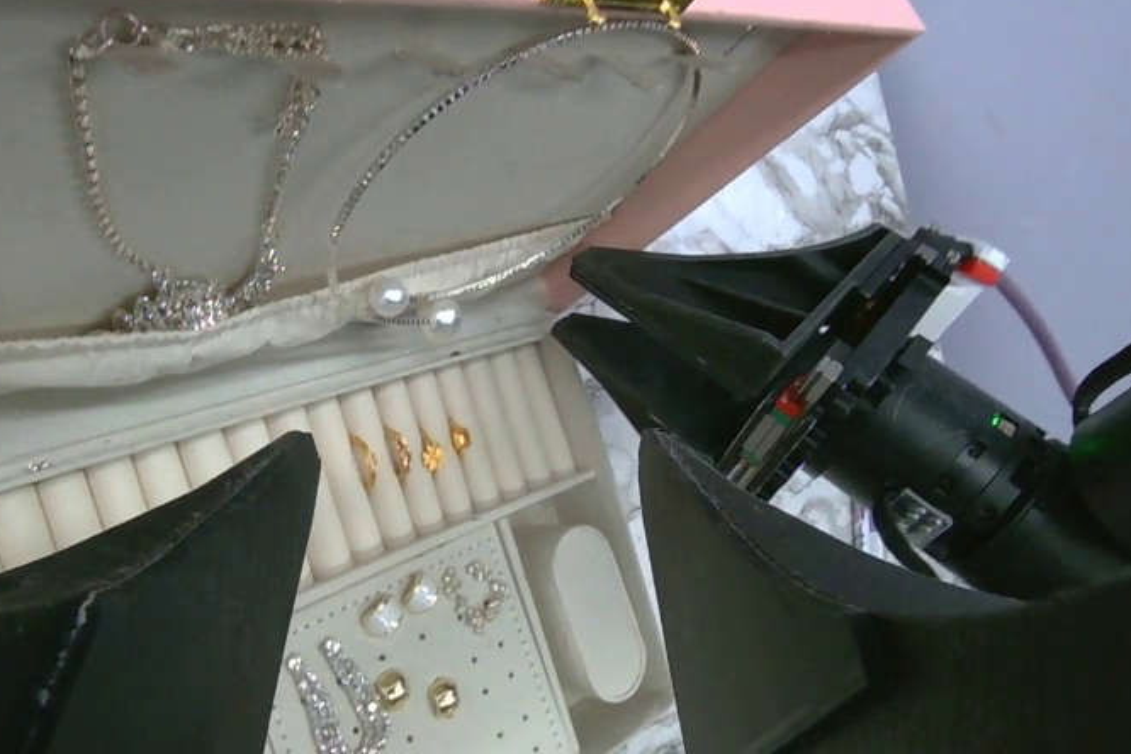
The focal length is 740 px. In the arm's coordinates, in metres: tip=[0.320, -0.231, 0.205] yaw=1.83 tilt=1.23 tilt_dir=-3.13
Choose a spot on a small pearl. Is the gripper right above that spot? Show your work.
Small pearl: pixel (386, 291)
Spot straight below the gripper: (280, 493)
Offset right in the image ≈ 0.011 m
Offset up in the image ≈ 0.058 m
Image right, in the arm's axes = (cos(yaw), sin(yaw)) = (cos(1.83), sin(1.83)) = (-0.256, 0.967)
Image up, in the arm's axes = (-sin(yaw), cos(yaw)) = (-0.967, -0.256)
Move = offset right × image right + offset up × image up = 0.011 × (-0.256, 0.967) + 0.058 × (-0.967, -0.256) = (-0.059, -0.004) m
Target = tip + move = (0.320, -0.231) + (-0.059, -0.004) = (0.261, -0.235) m
Length of the move = √((-0.059)² + (-0.004)²) = 0.059 m
Lined up (within 0.02 m)? 0.059 ≥ 0.02, so no
